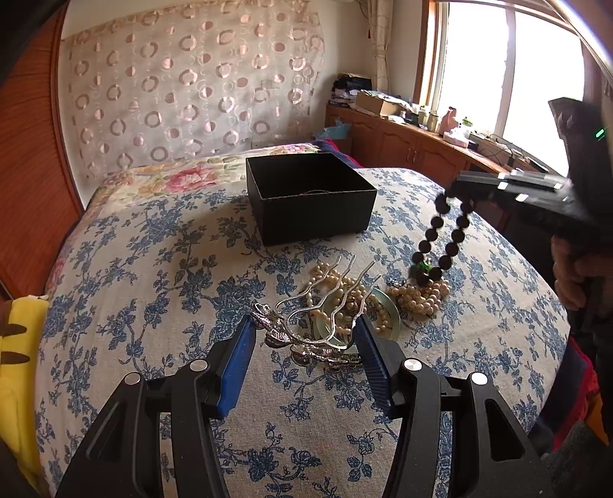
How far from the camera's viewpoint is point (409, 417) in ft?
0.164

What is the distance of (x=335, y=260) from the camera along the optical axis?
0.240 m

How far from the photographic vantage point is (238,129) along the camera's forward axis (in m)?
1.789

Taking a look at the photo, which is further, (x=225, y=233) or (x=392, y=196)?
(x=392, y=196)

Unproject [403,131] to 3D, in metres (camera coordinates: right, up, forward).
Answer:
(0.665, 0.880, 1.341)

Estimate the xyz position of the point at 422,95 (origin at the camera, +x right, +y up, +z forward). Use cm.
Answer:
(98.0, 139.0, 144.3)

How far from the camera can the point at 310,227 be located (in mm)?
248

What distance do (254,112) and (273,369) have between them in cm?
214.1

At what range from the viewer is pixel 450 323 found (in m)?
0.187

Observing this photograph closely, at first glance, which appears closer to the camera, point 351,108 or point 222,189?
point 222,189

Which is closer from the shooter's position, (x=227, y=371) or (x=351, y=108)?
(x=227, y=371)

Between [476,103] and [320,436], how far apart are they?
6.891ft

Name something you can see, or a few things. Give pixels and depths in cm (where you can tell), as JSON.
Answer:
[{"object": "bracelet", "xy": [444, 239]}, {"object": "silver hair comb", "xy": [311, 352]}, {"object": "black open box", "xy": [310, 195], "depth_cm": 21.9}, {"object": "pearl necklace", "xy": [418, 297]}, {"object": "pale green bangle", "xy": [387, 310]}, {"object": "blue floral cover", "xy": [153, 276], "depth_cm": 20.4}]

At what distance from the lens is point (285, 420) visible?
126 mm

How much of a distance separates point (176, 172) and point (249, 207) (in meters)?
1.063

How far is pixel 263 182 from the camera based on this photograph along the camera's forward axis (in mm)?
311

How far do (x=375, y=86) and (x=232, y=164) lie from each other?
1574 millimetres

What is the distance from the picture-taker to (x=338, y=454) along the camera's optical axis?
110mm
